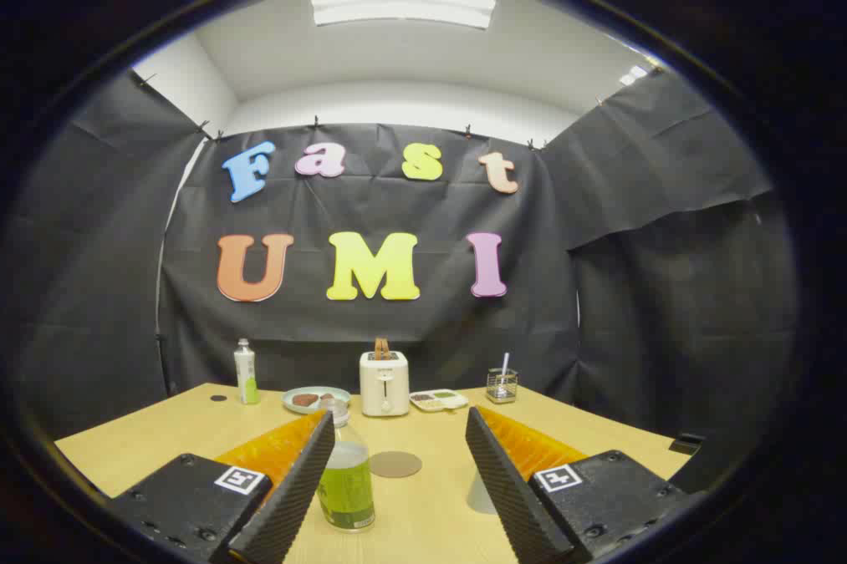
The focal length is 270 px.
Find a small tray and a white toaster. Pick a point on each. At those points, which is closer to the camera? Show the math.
Small tray: at (438, 400), depth ≈ 69.5 cm
White toaster: at (384, 383), depth ≈ 62.4 cm
Compare the depths: 62.4 < 69.5
Closer to the camera: white toaster
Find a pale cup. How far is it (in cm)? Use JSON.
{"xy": [480, 495], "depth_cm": 23.4}
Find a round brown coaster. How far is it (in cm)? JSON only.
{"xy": [395, 464], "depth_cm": 37.2}
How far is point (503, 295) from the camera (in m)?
1.019
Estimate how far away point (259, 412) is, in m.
0.556
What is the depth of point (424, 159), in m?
1.027
